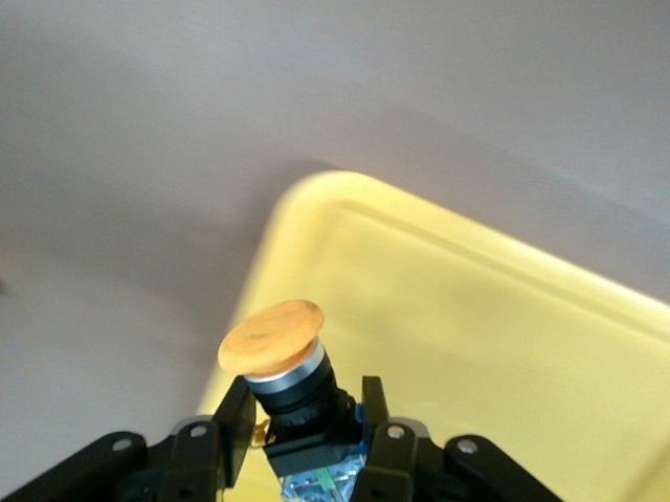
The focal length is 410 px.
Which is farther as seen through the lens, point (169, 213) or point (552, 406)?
point (552, 406)

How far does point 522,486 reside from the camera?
9.3 centimetres

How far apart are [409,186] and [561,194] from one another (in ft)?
0.287

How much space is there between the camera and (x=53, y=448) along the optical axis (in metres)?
0.296

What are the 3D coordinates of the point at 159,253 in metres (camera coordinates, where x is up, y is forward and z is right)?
(-0.001, 0.250, -0.110)

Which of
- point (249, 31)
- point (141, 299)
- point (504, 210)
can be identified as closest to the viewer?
point (249, 31)

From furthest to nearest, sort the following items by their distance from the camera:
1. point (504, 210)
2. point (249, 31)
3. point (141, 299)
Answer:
point (141, 299) > point (504, 210) > point (249, 31)

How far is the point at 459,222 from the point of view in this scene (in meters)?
0.207

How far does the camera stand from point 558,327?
253 mm

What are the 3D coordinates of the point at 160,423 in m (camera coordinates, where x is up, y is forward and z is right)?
(-0.122, 0.286, -0.126)

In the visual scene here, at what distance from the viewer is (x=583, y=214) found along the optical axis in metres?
0.234

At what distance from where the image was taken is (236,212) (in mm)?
242

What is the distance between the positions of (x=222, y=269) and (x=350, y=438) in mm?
147

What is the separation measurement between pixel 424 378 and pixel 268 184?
159 millimetres

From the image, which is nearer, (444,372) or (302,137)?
(302,137)

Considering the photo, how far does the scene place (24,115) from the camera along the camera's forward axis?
0.230 meters

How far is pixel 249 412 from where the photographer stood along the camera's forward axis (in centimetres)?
14.9

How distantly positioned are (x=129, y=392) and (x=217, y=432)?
0.667 feet

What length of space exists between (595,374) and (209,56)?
30.5 centimetres

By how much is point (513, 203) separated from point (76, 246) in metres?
0.266

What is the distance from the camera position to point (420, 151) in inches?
8.97

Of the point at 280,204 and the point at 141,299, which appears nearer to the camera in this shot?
the point at 280,204

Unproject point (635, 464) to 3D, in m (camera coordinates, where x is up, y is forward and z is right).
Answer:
(-0.150, 0.283, 0.210)
